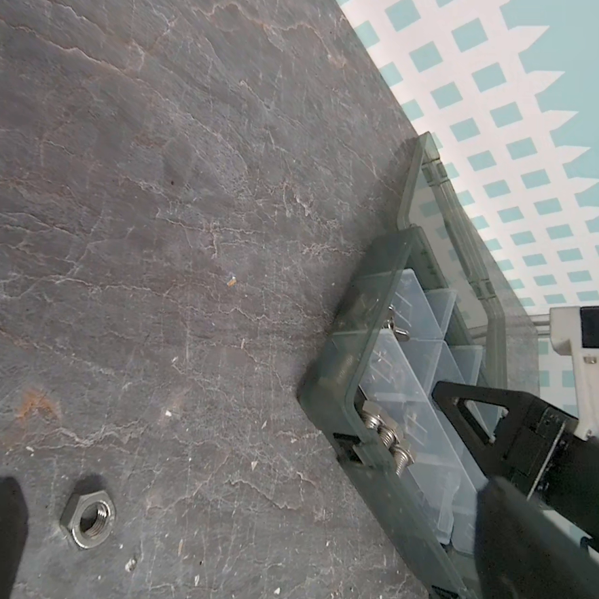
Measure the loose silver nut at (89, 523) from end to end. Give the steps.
Actual size ≈ 2.5 cm
Edge pixels: (84, 493), (93, 547)
Apparent size = √((93 − 84)² + (547 − 493)²) = 55 px
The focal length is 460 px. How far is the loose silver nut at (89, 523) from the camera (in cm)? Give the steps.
Distance = focal length × actual size / apparent size = 460 × 2.5 / 55 = 20.9 cm
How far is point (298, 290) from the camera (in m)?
0.359
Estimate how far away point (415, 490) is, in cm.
38.6
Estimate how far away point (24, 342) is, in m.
0.210
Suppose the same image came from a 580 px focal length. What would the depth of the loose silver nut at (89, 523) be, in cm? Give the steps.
Distance = focal length × actual size / apparent size = 580 × 2.5 / 55 = 26.4 cm
